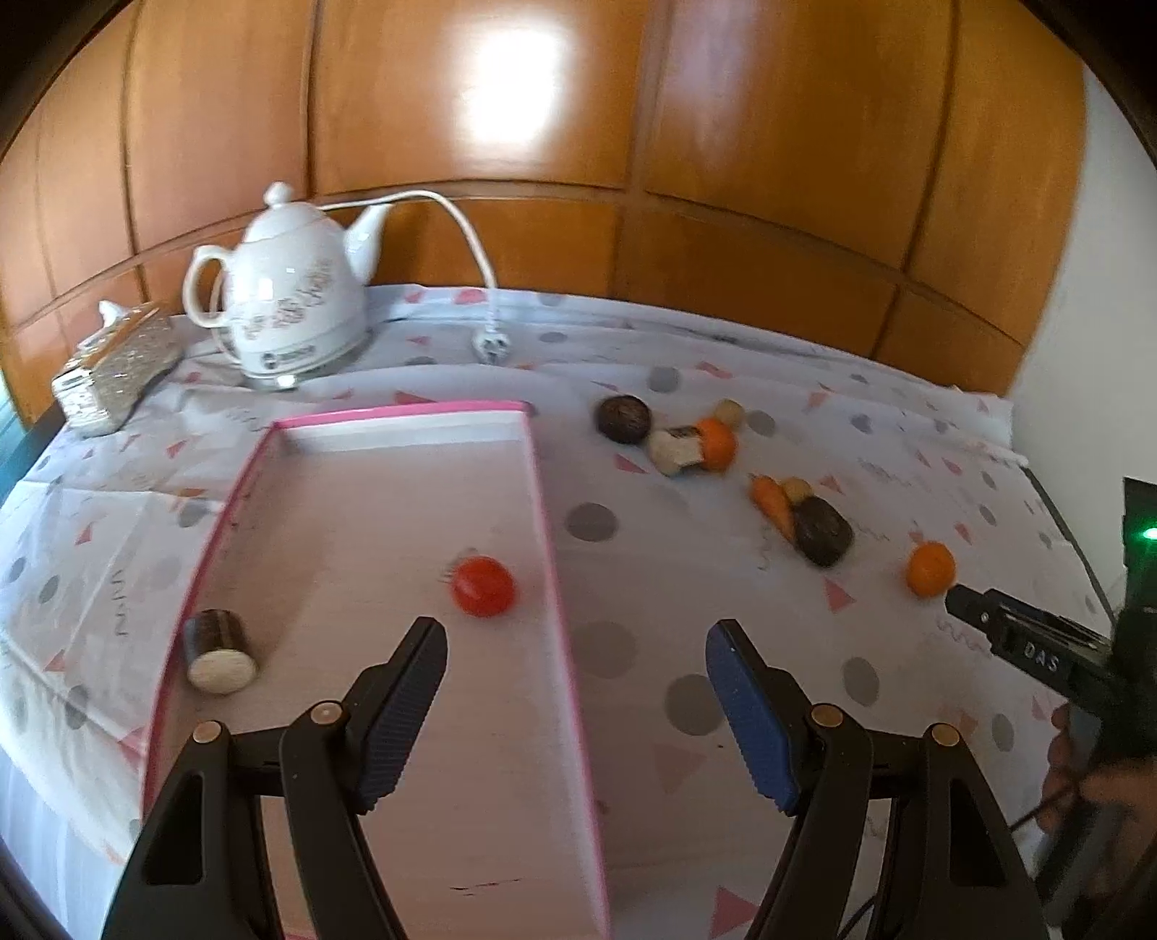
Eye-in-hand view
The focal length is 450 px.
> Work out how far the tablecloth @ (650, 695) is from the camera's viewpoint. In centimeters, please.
~18.7 centimeters
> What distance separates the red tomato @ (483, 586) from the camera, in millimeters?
~195 millimeters
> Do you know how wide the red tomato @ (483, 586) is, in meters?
~0.030 meters
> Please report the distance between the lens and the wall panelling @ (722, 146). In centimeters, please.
~34.4 centimeters
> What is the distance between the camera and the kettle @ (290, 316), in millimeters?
~306 millimeters
